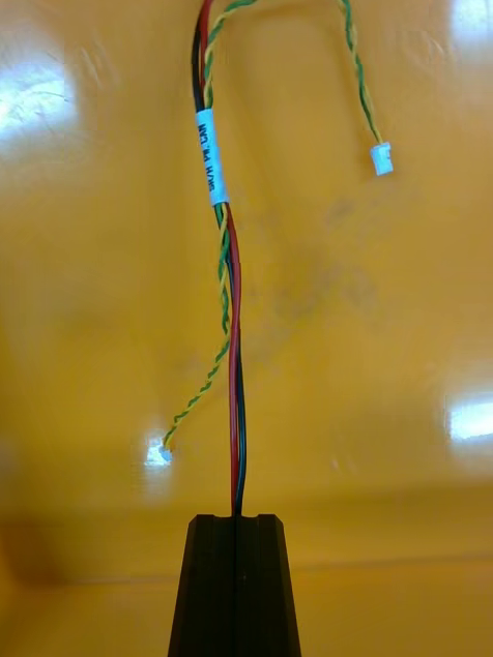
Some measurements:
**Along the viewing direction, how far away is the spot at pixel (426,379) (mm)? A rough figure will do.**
149 millimetres

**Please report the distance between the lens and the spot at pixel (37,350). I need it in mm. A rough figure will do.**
148 millimetres

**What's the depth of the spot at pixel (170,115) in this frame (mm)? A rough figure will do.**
121 millimetres

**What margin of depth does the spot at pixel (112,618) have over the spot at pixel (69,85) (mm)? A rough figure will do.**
57 millimetres

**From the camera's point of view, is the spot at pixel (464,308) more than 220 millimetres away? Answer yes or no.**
No

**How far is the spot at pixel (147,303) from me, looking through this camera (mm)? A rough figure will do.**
141 millimetres

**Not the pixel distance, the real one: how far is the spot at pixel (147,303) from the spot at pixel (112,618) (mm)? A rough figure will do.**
141 millimetres

